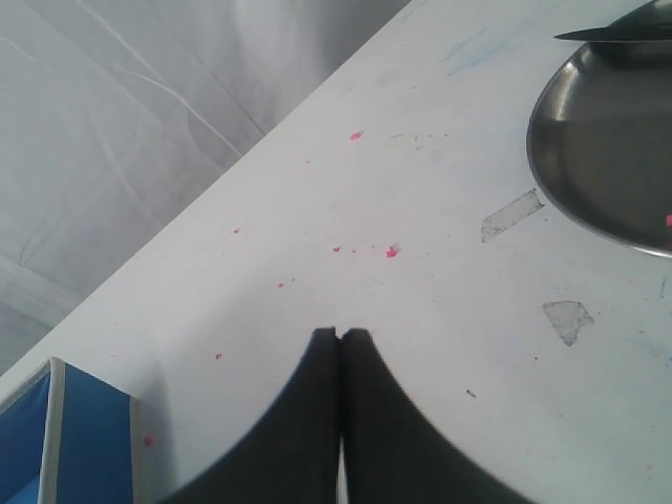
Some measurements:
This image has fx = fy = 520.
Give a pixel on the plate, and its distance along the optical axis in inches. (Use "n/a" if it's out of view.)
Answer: (599,147), 14.9 in
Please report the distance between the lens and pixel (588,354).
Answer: 11.6 in
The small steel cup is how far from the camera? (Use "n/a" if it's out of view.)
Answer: n/a
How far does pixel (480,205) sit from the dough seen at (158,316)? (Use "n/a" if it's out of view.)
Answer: n/a
